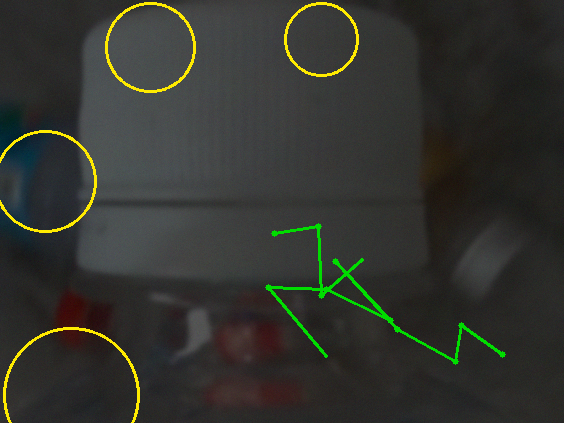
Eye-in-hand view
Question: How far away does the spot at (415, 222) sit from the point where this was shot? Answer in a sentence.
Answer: The spot at (415, 222) has a depth from the camera of 8.1 centimetres.

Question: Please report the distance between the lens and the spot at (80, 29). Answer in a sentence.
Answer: By my estimate, the spot at (80, 29) is 50.5 centimetres from the camera.

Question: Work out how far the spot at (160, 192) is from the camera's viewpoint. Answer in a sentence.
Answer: The photo places the spot at (160, 192) at a depth of 7.8 centimetres.

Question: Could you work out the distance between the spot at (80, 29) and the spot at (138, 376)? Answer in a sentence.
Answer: As the crow flies, the spot at (80, 29) to the spot at (138, 376) is 46.0 centimetres.

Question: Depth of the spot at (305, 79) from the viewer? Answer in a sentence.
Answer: The distance between the lens and the spot at (305, 79) is 7.8 centimetres.

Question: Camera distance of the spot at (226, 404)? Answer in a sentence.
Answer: The spot at (226, 404) is at a depth of 7.4 centimetres.

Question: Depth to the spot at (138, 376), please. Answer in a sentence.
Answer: The camera sees the spot at (138, 376) at a depth of 7.9 centimetres.

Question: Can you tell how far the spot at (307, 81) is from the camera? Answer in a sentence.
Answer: In this image, the depth of the spot at (307, 81) is roughly 7.8 centimetres.

